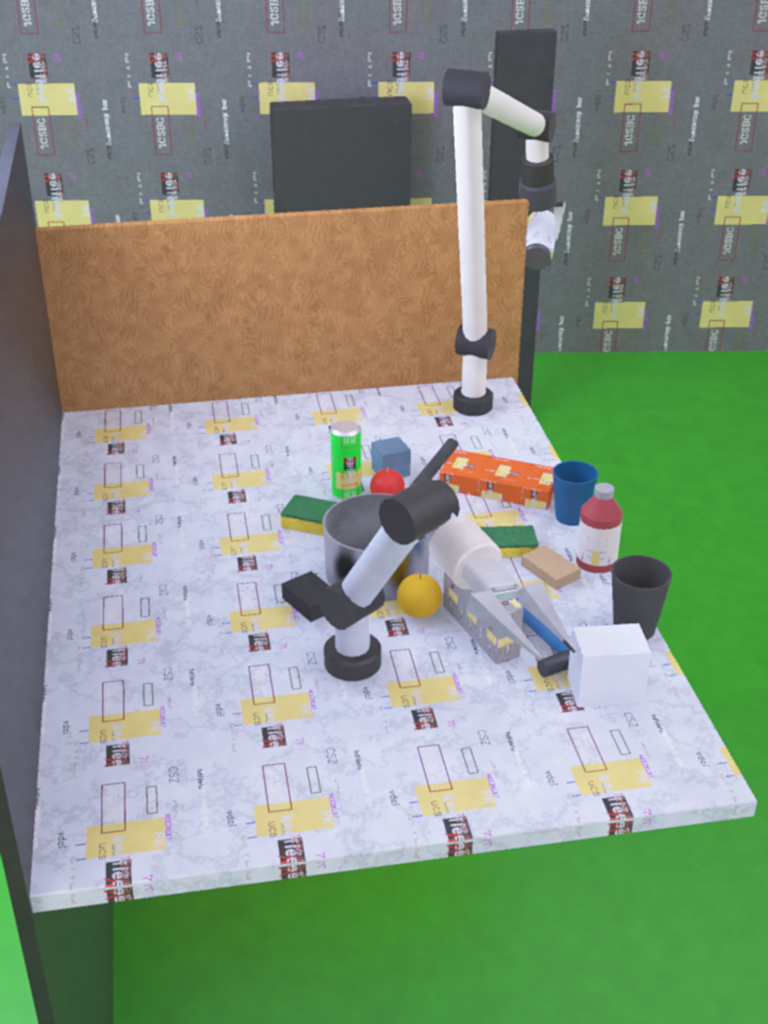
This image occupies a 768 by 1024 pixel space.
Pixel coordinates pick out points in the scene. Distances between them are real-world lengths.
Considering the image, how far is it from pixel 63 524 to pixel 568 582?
33.53 inches

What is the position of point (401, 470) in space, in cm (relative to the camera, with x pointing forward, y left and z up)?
(232.2, -3.1, 7.4)

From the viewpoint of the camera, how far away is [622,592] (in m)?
1.888

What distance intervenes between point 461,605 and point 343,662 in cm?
21.7

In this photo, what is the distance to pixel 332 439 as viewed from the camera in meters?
2.210

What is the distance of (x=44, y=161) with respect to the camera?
440.8 cm

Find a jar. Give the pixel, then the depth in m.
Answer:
[539,240], 2.766 m

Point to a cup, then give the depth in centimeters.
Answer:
(639, 591), 186.9 centimeters

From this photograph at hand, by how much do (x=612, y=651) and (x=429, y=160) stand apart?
3.018 metres

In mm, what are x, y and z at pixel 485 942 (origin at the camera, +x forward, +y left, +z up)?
(2573, -201, -853)

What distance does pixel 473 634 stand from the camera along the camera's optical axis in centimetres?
193.1

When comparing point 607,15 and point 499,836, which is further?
point 607,15

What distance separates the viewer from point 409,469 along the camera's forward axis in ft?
7.638

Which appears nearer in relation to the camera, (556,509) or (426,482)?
(426,482)

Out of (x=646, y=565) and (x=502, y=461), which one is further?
(x=502, y=461)

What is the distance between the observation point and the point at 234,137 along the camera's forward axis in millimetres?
4382

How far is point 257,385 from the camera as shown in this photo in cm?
257.7

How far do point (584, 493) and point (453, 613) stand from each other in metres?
0.343

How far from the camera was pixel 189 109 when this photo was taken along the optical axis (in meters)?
4.328
